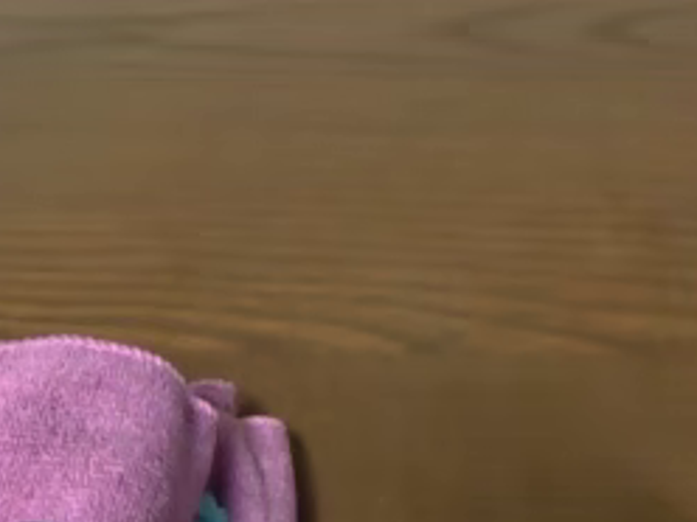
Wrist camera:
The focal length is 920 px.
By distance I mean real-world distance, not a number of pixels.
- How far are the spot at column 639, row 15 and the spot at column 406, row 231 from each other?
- 0.236 m
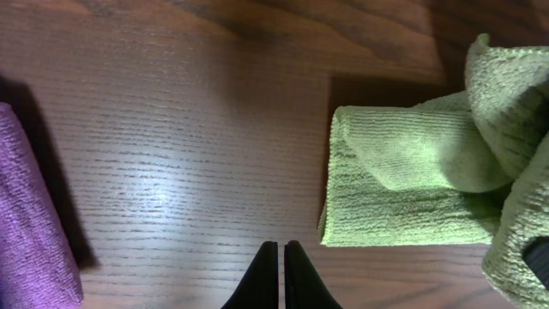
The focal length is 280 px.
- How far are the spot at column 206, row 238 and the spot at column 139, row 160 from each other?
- 0.068 m
